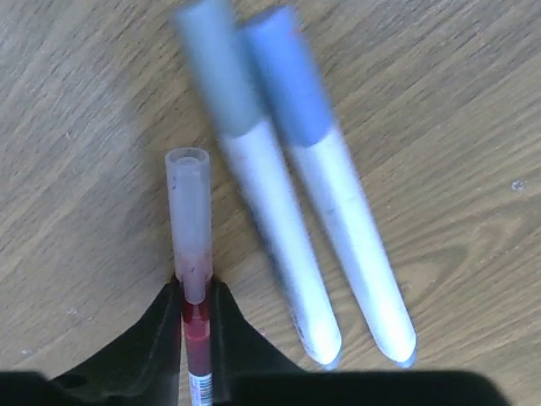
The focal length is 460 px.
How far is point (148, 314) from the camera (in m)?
0.112
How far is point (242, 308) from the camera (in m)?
0.156
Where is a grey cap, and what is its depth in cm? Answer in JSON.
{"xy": [204, 21], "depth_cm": 10.2}
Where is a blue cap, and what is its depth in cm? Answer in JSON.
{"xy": [282, 58], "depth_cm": 10.4}
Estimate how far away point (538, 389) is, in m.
0.178
